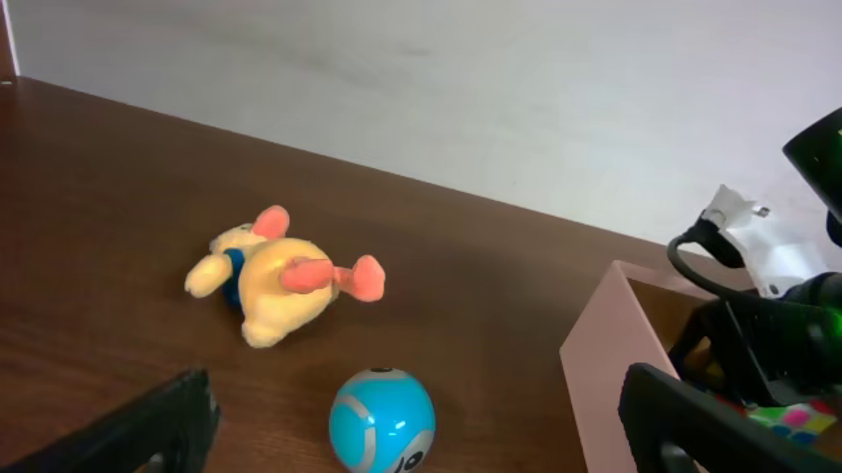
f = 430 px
Q1. Suppose a fan blew on the yellow plush toy from the side that faces away from the centre of the picture. Which way would it get pushed, left or right?
A1. right

Q2. To tap the yellow plush toy on the edge nearest to the gripper, which edge should the gripper aim for, left or right as seen by the camera?
A2. right

Q3. In a y-up frame laid over the photo, is the y component of the offset vector from the blue ball toward the yellow plush toy positive or negative?
A3. positive

